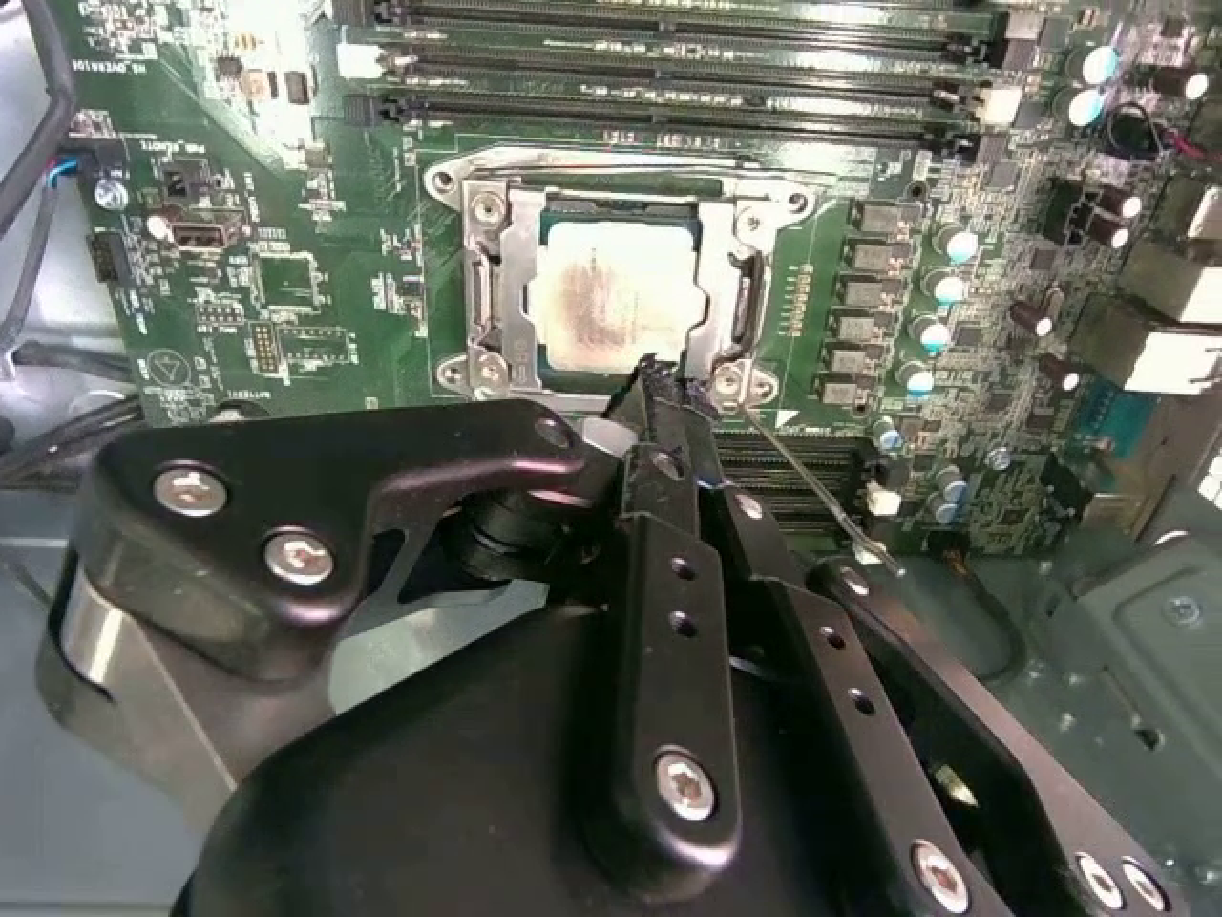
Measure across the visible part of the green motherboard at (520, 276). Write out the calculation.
Physical span ≈ 28.5 cm
Endpoints: (100, 276), (1121, 276)
Apparent span = 1121 − 100 = 1021 px
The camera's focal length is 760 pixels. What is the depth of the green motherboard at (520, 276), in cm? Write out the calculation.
Depth = focal length × physical span / apparent span = 760 × 28.5 / 1021 = 21.2 cm
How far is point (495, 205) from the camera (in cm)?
19.5
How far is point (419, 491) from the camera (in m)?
0.09
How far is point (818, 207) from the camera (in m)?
0.20
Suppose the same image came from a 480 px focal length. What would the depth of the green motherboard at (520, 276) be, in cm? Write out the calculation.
Depth = focal length × physical span / apparent span = 480 × 28.5 / 1021 = 13.4 cm
